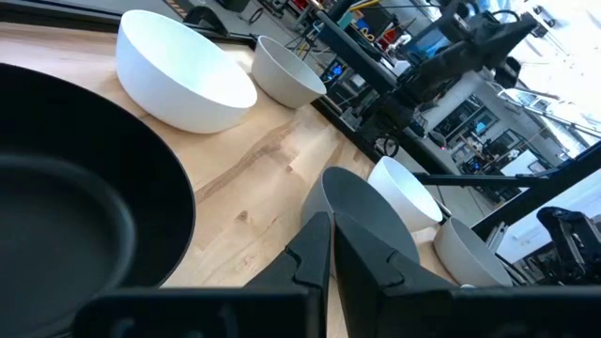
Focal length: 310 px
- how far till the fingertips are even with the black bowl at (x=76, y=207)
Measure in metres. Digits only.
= 0.086
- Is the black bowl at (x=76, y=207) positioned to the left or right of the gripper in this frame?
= left
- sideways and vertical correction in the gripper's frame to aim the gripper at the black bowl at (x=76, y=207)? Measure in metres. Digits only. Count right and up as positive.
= -0.164, -0.037
